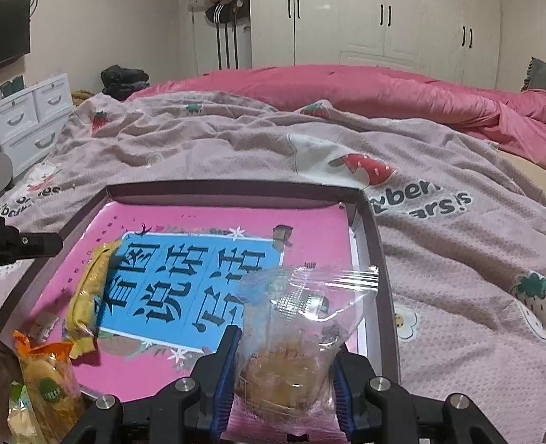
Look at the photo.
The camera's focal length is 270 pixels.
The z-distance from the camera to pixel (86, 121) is 0.567 metres.
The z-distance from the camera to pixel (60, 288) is 0.194 metres.
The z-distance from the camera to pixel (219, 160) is 0.368 metres.
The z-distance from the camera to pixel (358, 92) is 0.582 metres.
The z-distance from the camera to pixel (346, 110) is 0.578 metres.
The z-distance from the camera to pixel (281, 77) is 0.650 metres.
